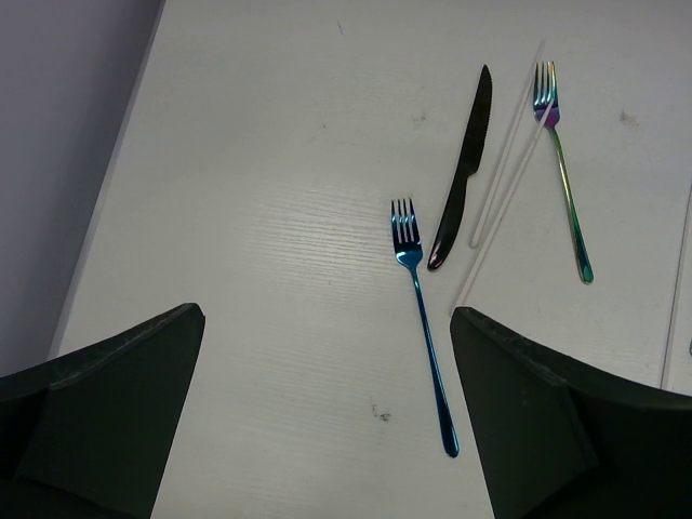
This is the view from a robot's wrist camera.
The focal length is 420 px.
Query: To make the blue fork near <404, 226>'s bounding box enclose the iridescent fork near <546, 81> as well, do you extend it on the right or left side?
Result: Right.
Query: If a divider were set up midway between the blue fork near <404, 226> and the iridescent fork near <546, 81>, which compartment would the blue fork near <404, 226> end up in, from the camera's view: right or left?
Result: Left.
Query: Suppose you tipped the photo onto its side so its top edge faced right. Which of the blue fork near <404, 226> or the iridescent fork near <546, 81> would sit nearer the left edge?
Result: The blue fork.
